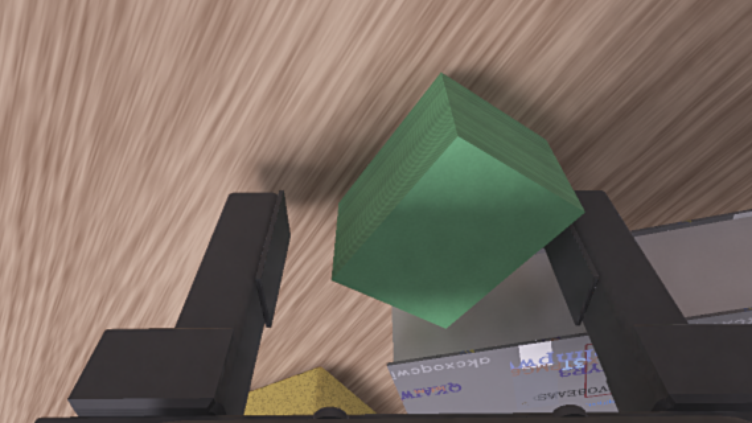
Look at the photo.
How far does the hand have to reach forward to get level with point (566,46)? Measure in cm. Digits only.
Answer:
1.1
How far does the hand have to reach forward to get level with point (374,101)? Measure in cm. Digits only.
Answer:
1.2
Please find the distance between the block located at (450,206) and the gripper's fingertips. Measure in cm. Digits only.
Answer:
2.5
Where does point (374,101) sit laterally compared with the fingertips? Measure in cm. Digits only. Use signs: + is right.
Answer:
-1.1
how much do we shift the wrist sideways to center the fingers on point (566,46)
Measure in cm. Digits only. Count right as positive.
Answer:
3.4
